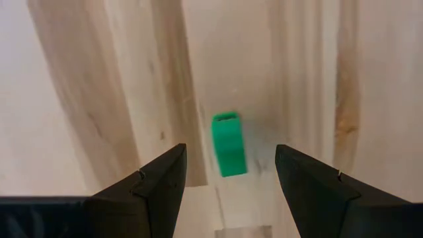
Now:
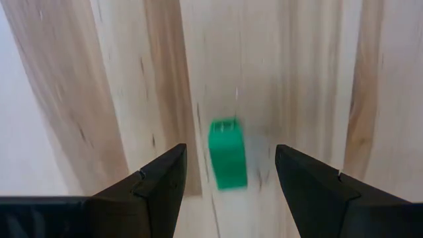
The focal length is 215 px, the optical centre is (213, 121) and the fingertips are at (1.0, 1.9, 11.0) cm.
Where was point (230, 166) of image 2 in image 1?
[231, 156]
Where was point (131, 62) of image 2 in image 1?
[141, 64]
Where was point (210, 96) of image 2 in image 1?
[212, 93]
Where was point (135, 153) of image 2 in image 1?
[146, 146]
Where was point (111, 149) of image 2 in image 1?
[124, 143]
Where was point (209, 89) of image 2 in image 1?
[211, 88]
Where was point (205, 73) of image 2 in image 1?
[207, 73]
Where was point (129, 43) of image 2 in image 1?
[140, 47]
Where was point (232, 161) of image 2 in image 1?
[233, 151]
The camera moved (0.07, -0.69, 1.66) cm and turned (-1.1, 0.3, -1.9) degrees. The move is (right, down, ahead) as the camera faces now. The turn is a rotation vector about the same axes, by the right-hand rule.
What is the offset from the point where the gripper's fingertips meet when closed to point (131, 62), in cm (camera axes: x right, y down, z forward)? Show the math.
Match in image 1: (141, 64)
Lens distortion: small, but the shift is too small to rely on once the turn is undone
Depth ≈ 11.9 cm
Right of the camera = (x − centre x) × depth / focal length = (131 − 213) × 11.9 / 215 = -4.5 cm
Down from the camera = (y − centre y) × depth / focal length = (62 − 121) × 11.9 / 215 = -3.3 cm
From the fingertips = (right, down, depth) − fingertips = (-4.5, -3.3, 11.9) − (1.0, 1.9, 11.0) = (-5.5, -5.2, 0.9) cm
Between the fingers? no
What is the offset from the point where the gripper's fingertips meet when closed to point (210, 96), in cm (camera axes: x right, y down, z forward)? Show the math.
Match in image 1: (212, 93)
Lens distortion: small
Corrected for the turn = (212, 93) rotated by (1.1, -0.3, 1.9) degrees = (212, 89)
Parallax in y = 89 − 96 = -7 px, too small to triangulate
Depth ≈ 12.5 cm
Right of the camera = (x − centre x) × depth / focal length = (210 − 213) × 12.5 / 215 = -0.2 cm
Down from the camera = (y − centre y) × depth / focal length = (96 − 121) × 12.5 / 215 = -1.5 cm
From the fingertips = (right, down, depth) − fingertips = (-0.2, -1.5, 12.5) − (1.0, 1.9, 11.0) = (-1.2, -3.4, 1.5) cm
Between the fingers? no
